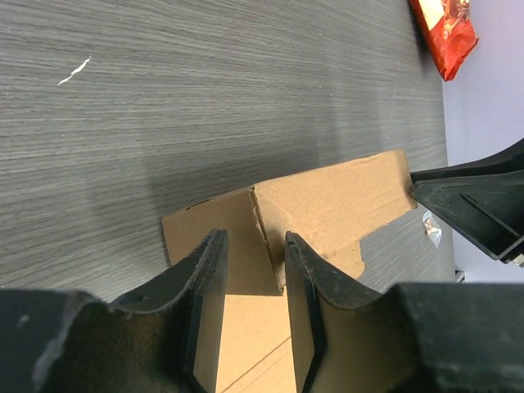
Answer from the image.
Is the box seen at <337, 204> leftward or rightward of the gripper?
Right
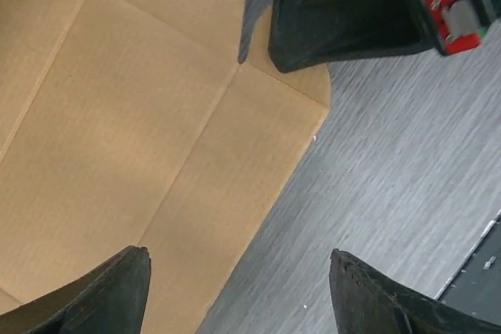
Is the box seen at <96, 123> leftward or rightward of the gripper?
Left
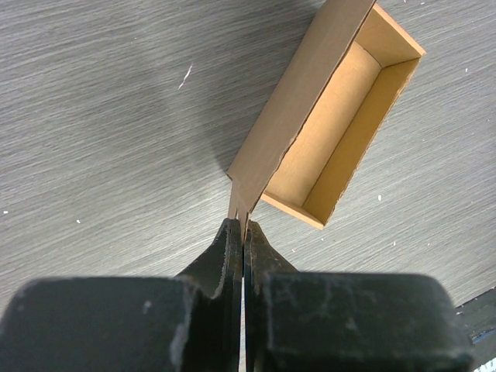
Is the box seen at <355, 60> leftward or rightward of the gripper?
Right
